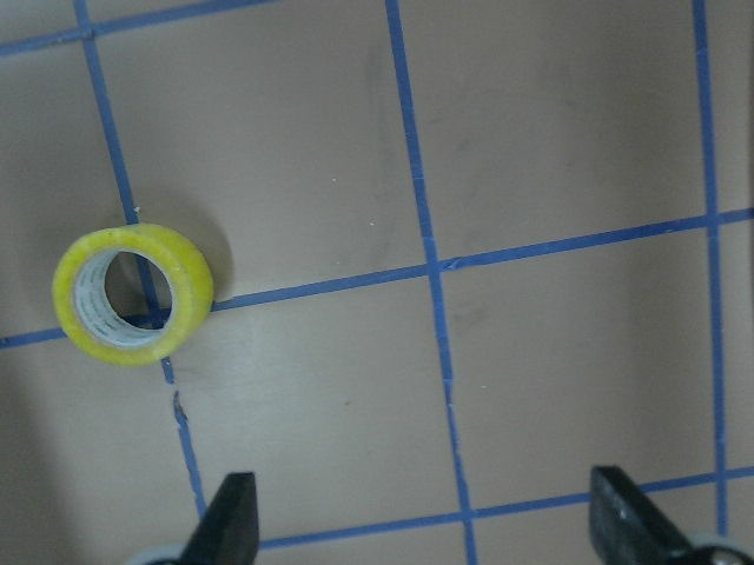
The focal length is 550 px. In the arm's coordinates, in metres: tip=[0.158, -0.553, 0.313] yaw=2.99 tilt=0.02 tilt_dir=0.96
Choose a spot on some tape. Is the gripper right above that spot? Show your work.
Tape: pixel (87, 317)
Spot straight below the gripper: (398, 300)
Gap right in the image ≈ -0.252 m
Gap up in the image ≈ -0.003 m
Image right, in the arm's axes = (cos(yaw), sin(yaw)) = (cos(2.99), sin(2.99)) = (-0.989, 0.151)
Image up, in the arm's axes = (-sin(yaw), cos(yaw)) = (-0.151, -0.989)
Move = gap right × image right + gap up × image up = -0.252 × (-0.989, 0.151) + (-0.003) × (-0.151, -0.989) = (0.250, -0.035) m
Goal = tip + move = (0.158, -0.553) + (0.250, -0.035) = (0.408, -0.588) m
Length of the move = √(0.250² + (-0.035)²) = 0.252 m
Lined up (within 0.02 m)? 0.252 ≥ 0.02, so no
